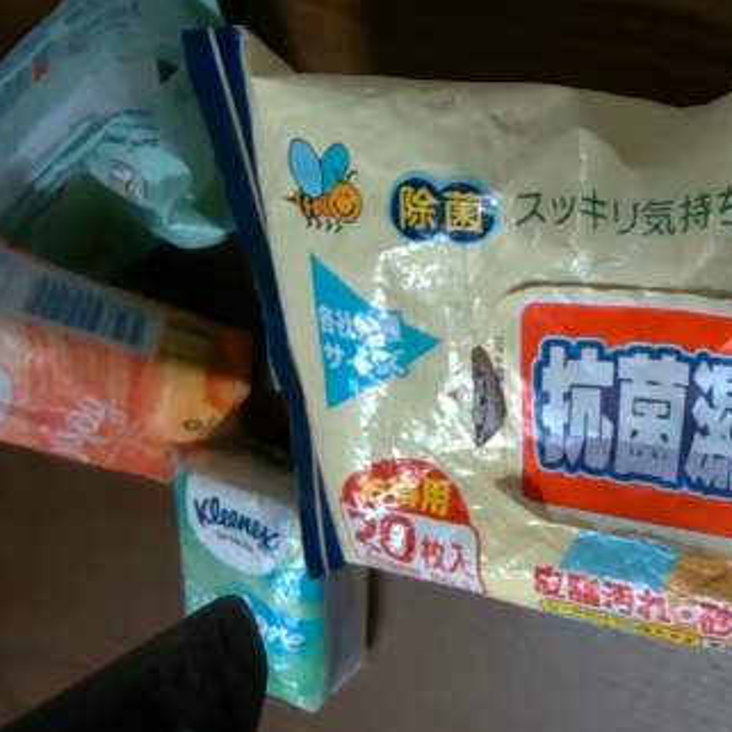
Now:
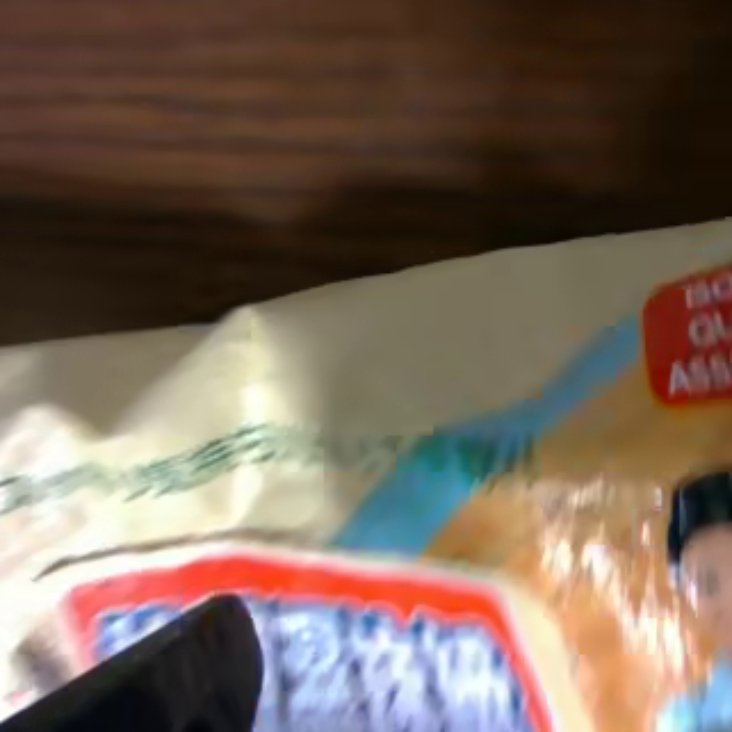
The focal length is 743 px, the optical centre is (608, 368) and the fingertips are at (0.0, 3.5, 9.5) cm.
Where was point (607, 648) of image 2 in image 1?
out of view
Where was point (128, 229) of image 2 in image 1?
[603, 12]
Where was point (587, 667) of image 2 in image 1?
out of view
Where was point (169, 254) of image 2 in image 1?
[634, 41]
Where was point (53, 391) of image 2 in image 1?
[586, 125]
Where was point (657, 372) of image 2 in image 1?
out of view
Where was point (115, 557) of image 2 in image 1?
[580, 285]
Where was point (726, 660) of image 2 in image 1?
out of view
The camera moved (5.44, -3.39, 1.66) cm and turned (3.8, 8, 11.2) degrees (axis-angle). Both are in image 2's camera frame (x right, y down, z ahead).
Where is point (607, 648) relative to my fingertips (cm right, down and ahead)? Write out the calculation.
Same point in image 1: out of view, so can't triangulate
Depth ≈ 10.1 cm
Right of the camera = (x − centre x) × depth / focal length = (607 − 608) × 10.1 / 743 = 0.0 cm
Down from the camera = (y − centre y) × depth / focal length = (648 − 368) × 10.1 / 743 = 3.8 cm
Offset = (right, down, depth) − fingertips = (0.0, 3.8, 10.1) − (0.0, 3.5, 9.5) = (0.0, 0.3, 0.6) cm
Would the fingertips close on that exact spot? yes
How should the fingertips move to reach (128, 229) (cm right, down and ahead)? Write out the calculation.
Same point in image 1: (603, 12)
Lens distortion: small
Corrected for the turn = (603, 12) rotated by (-3.8, -8, -11.2) degrees = (437, 83)
Parallax in x = 437 − 128 = 309 px
Pixels from centre = 437 − 608 = -171 px
Depth = (focal length × move right − pixels from centre × move ahead) / parallax = (743 × 5.44 − (-171) × 1.66) / 309 = (4041.92 − (-283.86)) / 309 = 4325.78 / 309 = 14.0 cm
Right of the camera ≈ -9.2 cm
Down from the camera ≈ -2.7 cm
Offset = (right, down, depth) − fingertips = (-9.2, -2.7, 14.0) − (0.0, 3.5, 9.5) = (-9.2, -6.2, 4.5) cm
Would the fingertips close on that exact spot? no
